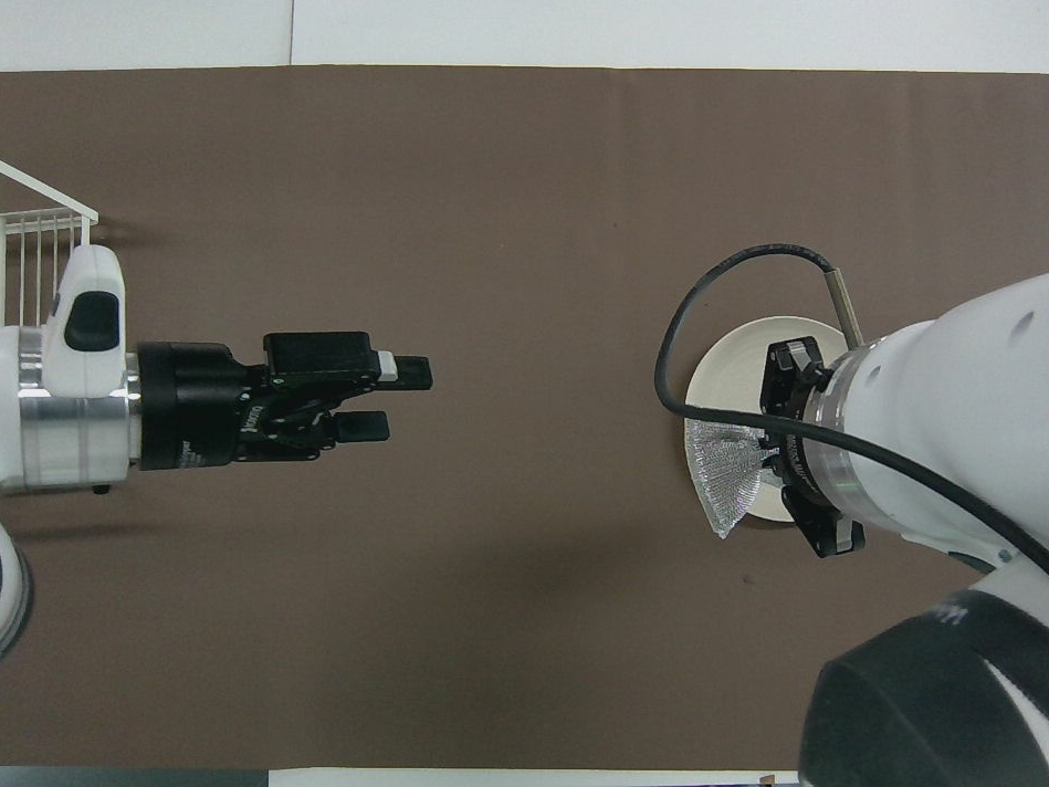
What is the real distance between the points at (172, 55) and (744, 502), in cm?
87.8
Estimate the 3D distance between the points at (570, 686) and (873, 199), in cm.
64.9
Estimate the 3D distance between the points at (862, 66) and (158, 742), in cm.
109.6
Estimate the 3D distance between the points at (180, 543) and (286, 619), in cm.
14.9
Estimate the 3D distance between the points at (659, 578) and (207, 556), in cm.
50.1
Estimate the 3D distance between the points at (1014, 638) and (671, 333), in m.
0.659
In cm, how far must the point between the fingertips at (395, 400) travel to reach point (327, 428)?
5.5
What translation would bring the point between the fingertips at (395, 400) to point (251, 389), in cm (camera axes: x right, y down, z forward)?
-5.8, -0.8, -9.3
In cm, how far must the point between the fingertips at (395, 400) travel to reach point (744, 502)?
25.1
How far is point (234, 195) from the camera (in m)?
0.882
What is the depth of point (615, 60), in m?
0.903
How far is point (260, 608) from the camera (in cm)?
81.7
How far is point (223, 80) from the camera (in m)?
0.896
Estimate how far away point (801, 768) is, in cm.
24.1
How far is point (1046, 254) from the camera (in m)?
0.878
